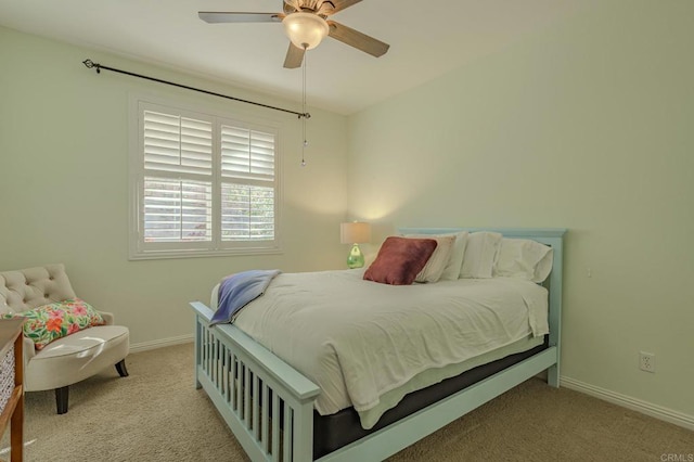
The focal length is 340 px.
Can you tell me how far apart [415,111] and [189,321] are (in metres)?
3.34

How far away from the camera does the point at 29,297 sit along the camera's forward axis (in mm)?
2490

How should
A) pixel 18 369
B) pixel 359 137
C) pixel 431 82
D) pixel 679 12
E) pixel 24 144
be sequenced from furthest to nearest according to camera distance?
pixel 359 137, pixel 431 82, pixel 24 144, pixel 679 12, pixel 18 369

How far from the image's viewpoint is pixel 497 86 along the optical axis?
2992 mm

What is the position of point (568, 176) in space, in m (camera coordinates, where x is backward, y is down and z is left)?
(-2.53, -0.41, -1.66)

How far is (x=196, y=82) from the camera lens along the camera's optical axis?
11.6 feet

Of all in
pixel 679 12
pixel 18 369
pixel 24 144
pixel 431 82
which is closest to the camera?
pixel 18 369

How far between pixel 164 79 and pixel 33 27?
961 mm

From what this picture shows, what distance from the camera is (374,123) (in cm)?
432

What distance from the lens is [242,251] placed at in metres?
3.87

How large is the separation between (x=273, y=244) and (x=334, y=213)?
39.4 inches

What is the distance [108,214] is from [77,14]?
158 cm

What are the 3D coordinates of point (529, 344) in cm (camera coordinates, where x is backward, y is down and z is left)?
(-229, 77, -124)

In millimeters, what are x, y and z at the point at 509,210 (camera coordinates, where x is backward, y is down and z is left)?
(-2912, -173, -1398)

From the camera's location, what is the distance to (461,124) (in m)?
3.30

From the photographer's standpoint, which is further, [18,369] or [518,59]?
[518,59]

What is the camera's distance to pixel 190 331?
140 inches

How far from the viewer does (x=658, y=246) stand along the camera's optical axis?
2119 millimetres

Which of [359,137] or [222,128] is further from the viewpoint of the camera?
[359,137]

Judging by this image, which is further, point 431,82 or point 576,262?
point 431,82

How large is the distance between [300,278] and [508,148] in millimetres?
2084

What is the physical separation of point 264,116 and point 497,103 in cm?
253

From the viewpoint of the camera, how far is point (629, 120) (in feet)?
7.35
